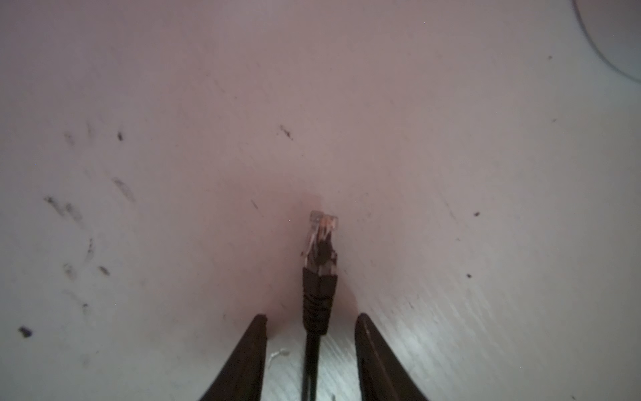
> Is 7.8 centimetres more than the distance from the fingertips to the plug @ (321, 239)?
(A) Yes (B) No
A
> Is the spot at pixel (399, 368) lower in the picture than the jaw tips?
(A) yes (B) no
A
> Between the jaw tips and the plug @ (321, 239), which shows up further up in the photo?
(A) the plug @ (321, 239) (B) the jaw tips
A
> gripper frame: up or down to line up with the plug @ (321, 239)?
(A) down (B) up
B
